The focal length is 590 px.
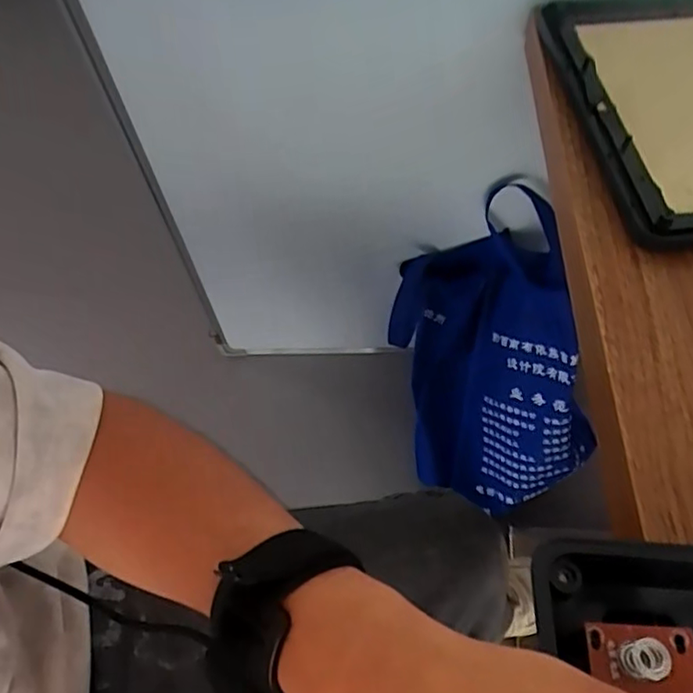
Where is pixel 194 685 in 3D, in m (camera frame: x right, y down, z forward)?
(-0.101, 0.225, 0.393)

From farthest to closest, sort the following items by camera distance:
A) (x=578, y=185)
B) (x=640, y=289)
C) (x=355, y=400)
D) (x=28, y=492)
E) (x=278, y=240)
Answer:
(x=355, y=400) → (x=278, y=240) → (x=578, y=185) → (x=640, y=289) → (x=28, y=492)

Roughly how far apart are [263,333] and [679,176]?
876 millimetres

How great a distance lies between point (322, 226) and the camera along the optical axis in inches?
32.91

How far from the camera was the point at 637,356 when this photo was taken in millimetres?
329

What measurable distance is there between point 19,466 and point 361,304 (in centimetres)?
81.3

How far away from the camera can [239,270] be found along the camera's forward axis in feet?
3.341

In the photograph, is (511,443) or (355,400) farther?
(355,400)

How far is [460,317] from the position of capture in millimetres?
936

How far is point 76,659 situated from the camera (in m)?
0.382

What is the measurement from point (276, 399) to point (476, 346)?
0.504m

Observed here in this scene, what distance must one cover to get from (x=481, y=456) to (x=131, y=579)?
73.9 centimetres

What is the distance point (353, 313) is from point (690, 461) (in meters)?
0.811

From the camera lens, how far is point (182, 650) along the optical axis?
1.329 ft

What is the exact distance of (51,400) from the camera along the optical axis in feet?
0.956

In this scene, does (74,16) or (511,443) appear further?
(511,443)

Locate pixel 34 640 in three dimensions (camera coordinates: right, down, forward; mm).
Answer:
(-195, 184, 371)

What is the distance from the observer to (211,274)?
105.5cm

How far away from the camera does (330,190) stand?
28.30 inches

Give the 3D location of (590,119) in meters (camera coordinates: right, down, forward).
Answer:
(0.179, -0.167, 0.435)

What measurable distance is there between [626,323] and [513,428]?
1.869 ft

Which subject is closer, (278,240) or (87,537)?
(87,537)

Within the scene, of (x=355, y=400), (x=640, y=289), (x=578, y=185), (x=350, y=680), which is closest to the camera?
(x=350, y=680)
